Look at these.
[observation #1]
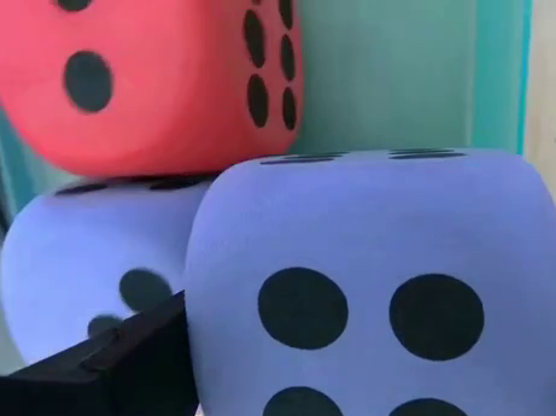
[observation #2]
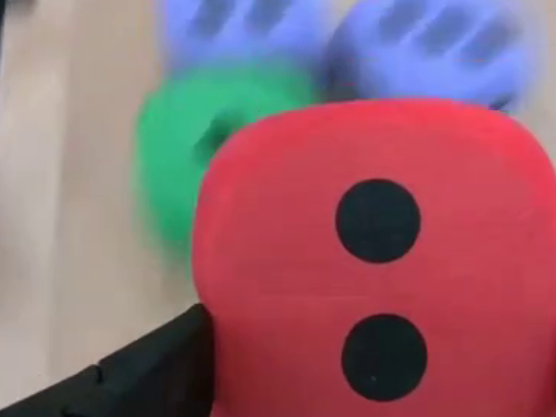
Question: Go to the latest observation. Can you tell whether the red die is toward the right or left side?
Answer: Right.

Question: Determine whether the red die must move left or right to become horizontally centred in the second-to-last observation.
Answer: Right.

